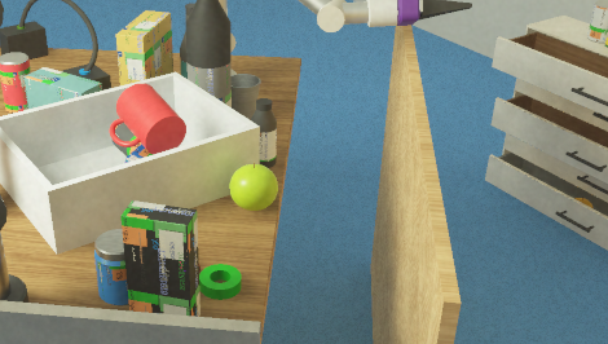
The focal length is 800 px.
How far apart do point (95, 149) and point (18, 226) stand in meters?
0.284

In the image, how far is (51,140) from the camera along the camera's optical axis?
1.495 metres

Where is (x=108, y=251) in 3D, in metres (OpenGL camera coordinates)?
(-0.279, -0.113, -1.117)

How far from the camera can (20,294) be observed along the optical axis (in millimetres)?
1120

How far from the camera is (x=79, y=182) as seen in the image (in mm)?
1236

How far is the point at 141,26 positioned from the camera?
1612 millimetres

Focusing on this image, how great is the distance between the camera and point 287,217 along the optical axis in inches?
100.53

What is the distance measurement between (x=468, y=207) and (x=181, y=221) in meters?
1.755

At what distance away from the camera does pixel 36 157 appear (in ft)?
4.890

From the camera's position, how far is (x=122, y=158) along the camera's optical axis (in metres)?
1.544

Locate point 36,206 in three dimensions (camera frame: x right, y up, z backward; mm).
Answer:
(-440, -56, -1283)

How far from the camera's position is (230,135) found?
1392 mm

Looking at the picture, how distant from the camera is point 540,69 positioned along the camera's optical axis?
2.405 metres

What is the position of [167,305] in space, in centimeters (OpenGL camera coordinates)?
(-19.1, -18.8, -110.7)
